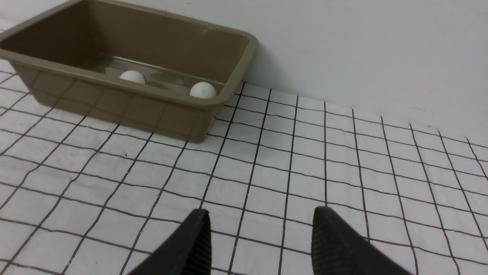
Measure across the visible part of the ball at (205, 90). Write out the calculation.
Physical span ≈ 3.7 cm
Edges: (190, 90), (215, 90)
Span in pixels = 215 − 190 = 25 px
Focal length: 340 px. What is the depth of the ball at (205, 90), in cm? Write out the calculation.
Depth = focal length × physical span / span in pixels = 340 × 3.7 / 25 = 50.3 cm
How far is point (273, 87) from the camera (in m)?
0.607
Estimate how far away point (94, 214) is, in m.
0.357
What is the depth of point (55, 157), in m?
0.410
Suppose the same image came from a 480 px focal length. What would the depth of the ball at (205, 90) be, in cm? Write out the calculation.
Depth = focal length × physical span / span in pixels = 480 × 3.7 / 25 = 71.0 cm
